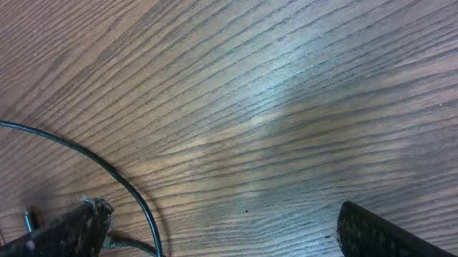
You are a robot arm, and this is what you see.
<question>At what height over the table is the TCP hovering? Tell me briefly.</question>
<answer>The drop is 8.1 centimeters.</answer>
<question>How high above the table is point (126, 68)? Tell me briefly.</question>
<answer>It's 0.0 centimeters up.</answer>
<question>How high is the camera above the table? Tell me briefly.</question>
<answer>It's 16.8 centimeters up.</answer>
